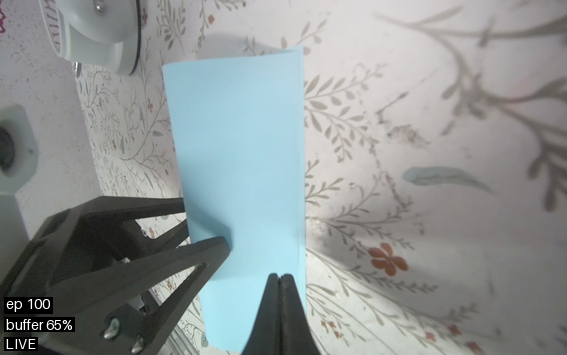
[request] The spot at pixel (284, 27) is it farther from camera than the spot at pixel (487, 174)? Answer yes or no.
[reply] yes
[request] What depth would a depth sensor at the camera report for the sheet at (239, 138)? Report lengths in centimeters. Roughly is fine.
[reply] 11
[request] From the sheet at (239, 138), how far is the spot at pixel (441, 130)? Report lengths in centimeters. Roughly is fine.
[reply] 9
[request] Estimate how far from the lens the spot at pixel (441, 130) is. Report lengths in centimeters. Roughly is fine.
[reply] 7
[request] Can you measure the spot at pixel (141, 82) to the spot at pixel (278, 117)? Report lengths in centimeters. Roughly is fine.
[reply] 20
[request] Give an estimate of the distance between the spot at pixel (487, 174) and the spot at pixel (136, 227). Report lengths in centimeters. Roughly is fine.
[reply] 20
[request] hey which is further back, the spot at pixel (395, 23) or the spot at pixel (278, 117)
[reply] spot at pixel (278, 117)
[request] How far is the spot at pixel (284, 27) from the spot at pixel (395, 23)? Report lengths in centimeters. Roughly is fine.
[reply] 5
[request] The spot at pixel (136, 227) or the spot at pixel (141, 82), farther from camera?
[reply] spot at pixel (141, 82)
